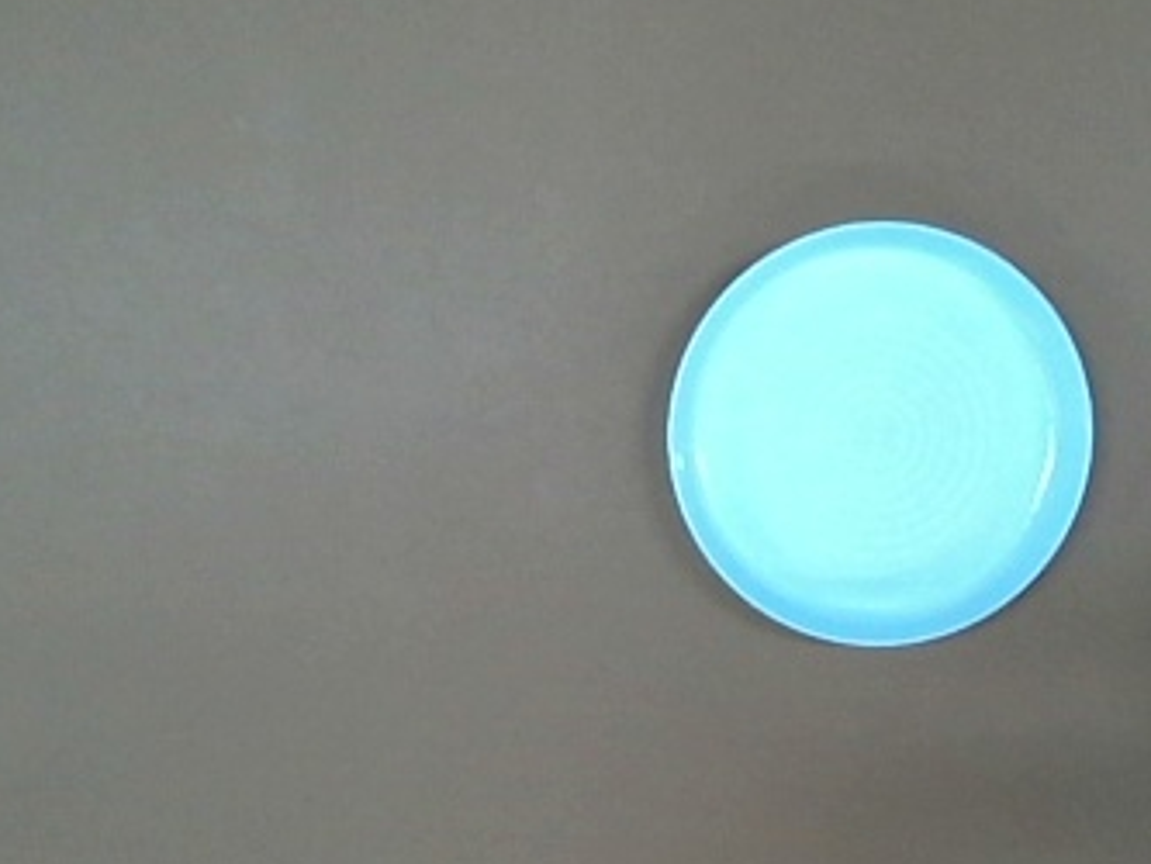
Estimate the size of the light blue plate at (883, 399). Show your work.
Real size: about 18.6 cm
Opposite edges: (879, 222), (879, 644)
Size in the image = 644 - 222 = 422 px
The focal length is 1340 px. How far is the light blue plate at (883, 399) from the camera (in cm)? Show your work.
Distance from the camera = focal length * real size / size in the image = 1340 * 18.6 / 422 = 59.1 cm
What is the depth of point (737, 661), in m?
0.62
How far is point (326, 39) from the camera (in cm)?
59.6
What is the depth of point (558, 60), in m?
0.59
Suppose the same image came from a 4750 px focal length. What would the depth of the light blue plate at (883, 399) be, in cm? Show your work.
Distance from the camera = focal length * real size / size in the image = 4750 * 18.6 / 422 = 209.4 cm
